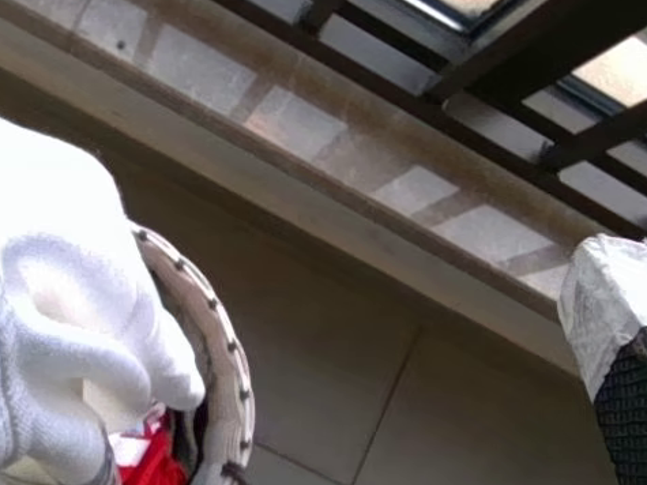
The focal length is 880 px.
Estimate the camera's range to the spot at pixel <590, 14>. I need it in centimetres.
About 68.7 cm
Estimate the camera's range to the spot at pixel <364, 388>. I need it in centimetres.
About 116.7 cm
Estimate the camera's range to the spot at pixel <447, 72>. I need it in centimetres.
About 81.5 cm
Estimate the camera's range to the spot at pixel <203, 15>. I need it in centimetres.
About 85.7 cm
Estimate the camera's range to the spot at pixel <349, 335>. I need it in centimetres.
About 117.3 cm
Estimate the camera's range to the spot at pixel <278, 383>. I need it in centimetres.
About 112.9 cm
